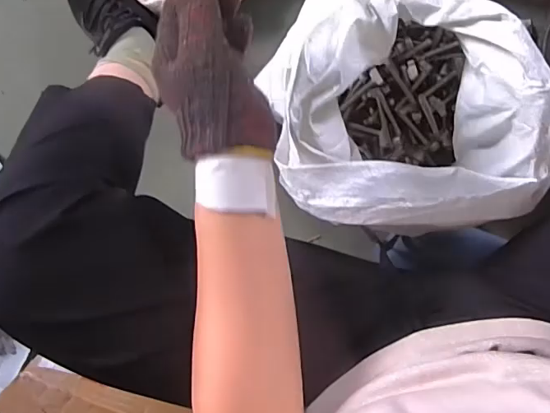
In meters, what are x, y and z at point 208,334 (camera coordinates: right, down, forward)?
(-0.045, 0.083, 0.320)

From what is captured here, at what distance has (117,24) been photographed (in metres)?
0.536

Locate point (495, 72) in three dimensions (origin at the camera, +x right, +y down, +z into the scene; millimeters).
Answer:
(171, -104, 357)

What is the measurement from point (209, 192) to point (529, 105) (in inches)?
9.52

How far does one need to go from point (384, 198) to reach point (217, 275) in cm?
16.4

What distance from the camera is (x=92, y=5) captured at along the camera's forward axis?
574mm

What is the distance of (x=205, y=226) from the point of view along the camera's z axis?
1.039ft

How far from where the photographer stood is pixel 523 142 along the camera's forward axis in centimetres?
36.7

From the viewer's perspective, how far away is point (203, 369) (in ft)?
1.055

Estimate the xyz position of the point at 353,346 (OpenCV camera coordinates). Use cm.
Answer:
(5.7, 11.0, 38.0)

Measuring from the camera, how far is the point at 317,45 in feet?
1.344

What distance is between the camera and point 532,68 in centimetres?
32.7

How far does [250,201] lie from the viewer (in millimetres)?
312

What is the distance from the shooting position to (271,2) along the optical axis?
600mm
